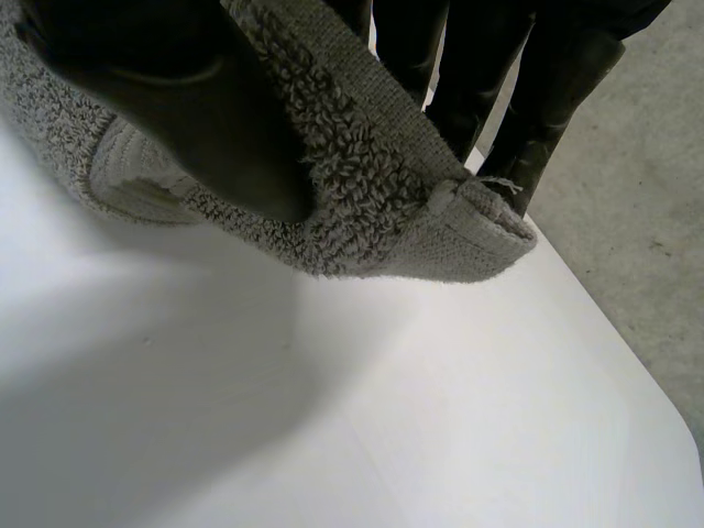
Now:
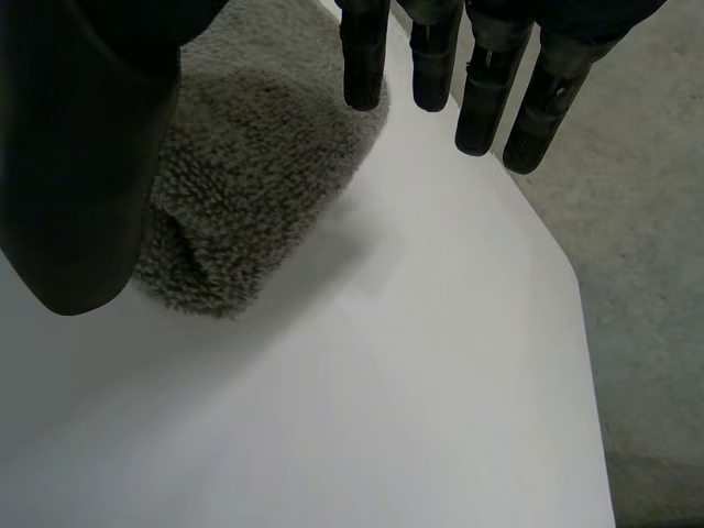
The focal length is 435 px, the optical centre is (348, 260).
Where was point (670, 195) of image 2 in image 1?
out of view
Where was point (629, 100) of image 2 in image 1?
[683, 203]
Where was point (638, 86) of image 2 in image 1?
[692, 189]
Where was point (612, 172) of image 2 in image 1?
[665, 273]
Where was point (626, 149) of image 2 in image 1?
[680, 251]
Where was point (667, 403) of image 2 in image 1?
out of view
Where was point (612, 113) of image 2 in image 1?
[664, 214]
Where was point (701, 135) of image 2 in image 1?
out of view
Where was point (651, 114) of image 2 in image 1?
out of view
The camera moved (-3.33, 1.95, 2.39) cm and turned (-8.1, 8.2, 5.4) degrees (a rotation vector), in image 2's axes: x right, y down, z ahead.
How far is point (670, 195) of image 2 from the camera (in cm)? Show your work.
Match in image 1: out of view, so can't triangulate
Depth ≈ 57.2 cm
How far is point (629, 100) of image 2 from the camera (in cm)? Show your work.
Match in image 1: (683, 203)
Lens distortion: small
With the camera's turn undone = (683, 203) rotated by (8.1, -8.2, -5.4) degrees = (593, 120)
Parallax in x = 593 - 629 = -36 px
Pixels from centre = 593 - 348 = 245 px
Depth = (focal length × move right - pixels from centre × move ahead) / parallax = (435 × (-3.33) - 245 × 2.39) / (-36) = (-1448.55 - 585.55) / (-36) = -2034.1 / (-36) = 56.5 cm
